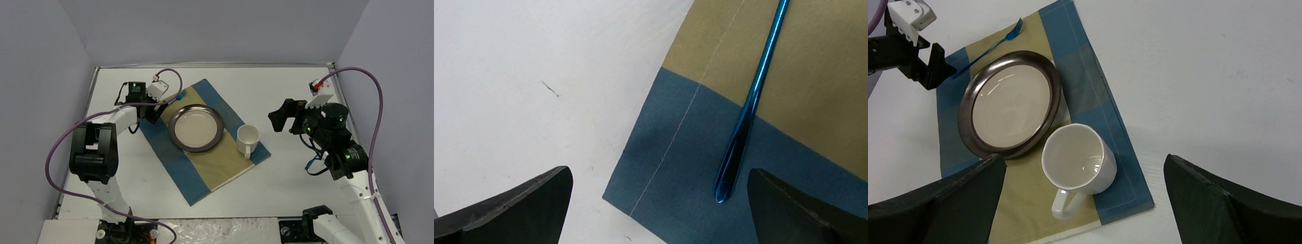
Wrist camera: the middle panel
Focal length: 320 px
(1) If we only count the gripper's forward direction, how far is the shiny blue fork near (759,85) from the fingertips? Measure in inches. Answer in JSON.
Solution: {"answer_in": 1.6}
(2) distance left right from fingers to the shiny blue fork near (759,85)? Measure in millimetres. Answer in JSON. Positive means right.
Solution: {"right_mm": 50}
